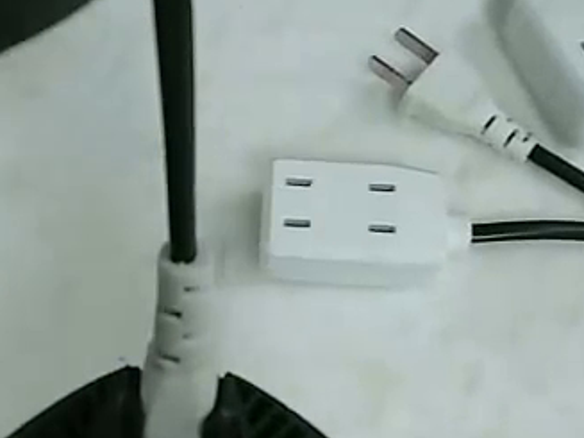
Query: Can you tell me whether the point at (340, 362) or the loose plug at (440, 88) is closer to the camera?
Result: The point at (340, 362)
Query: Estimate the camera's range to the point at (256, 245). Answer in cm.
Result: 23.2 cm
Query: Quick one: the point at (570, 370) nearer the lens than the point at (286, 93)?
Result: Yes
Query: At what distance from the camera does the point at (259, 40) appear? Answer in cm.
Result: 26.5 cm
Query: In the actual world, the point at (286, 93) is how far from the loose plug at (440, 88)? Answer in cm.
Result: 4.6 cm
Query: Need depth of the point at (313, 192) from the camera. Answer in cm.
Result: 22.2 cm
